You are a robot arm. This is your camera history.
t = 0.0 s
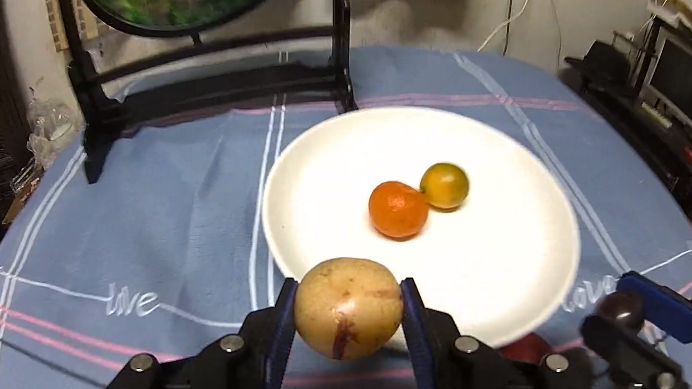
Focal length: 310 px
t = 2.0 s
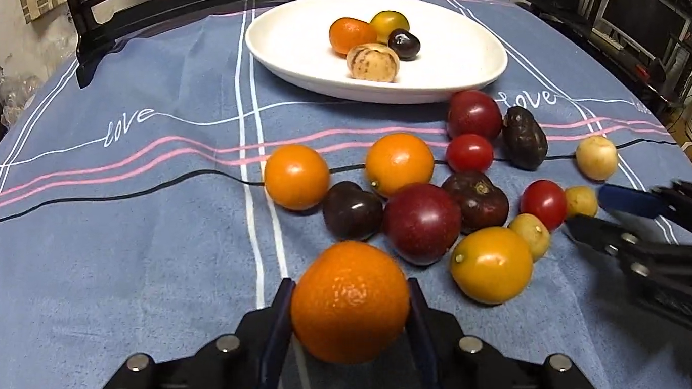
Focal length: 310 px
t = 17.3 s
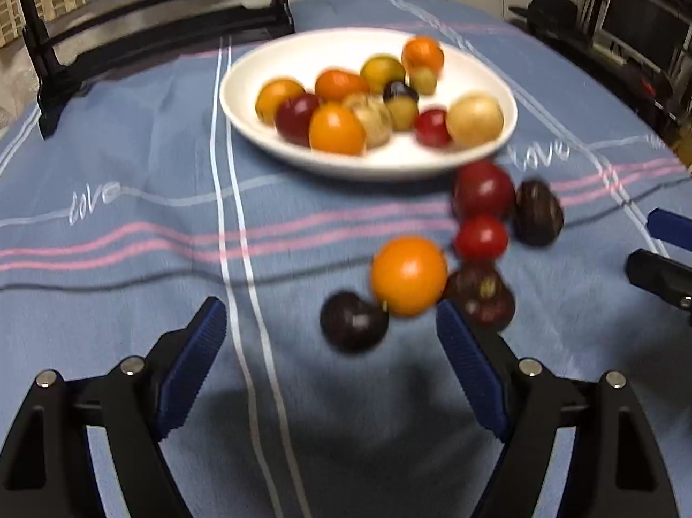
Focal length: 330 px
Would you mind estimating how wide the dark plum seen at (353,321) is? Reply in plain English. 31 mm, roughly.
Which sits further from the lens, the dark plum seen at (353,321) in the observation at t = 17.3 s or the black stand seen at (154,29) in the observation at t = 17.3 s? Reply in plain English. I think the black stand.
